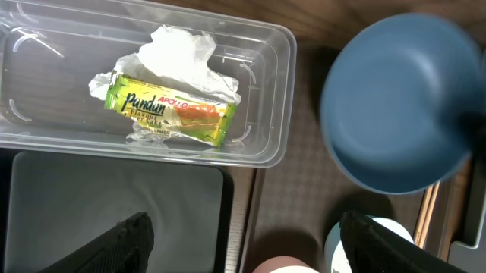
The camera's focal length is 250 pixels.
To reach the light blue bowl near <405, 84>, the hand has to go right.
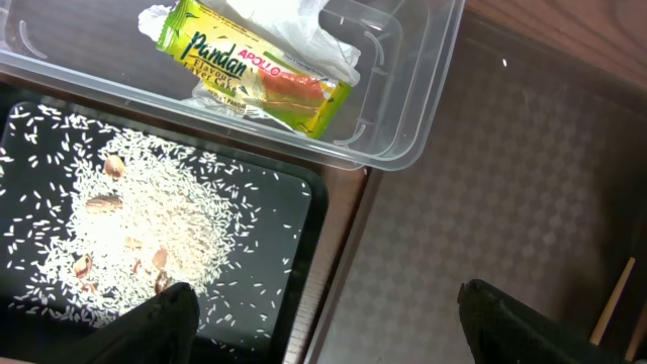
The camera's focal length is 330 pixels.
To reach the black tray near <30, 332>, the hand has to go left.
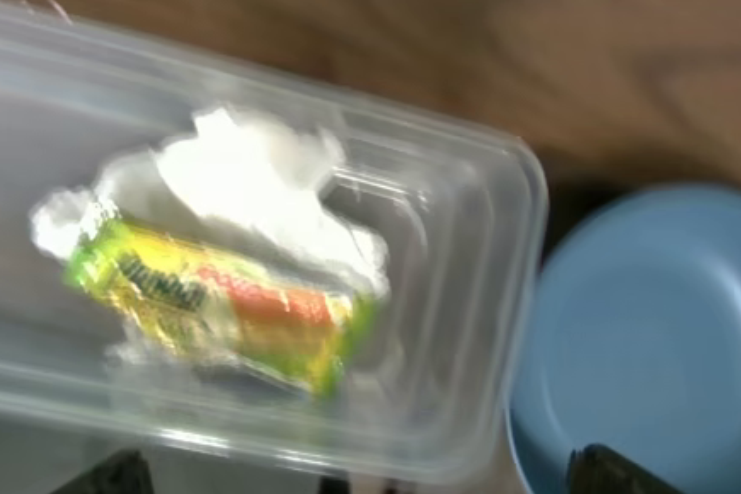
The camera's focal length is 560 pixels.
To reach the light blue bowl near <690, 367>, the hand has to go right.
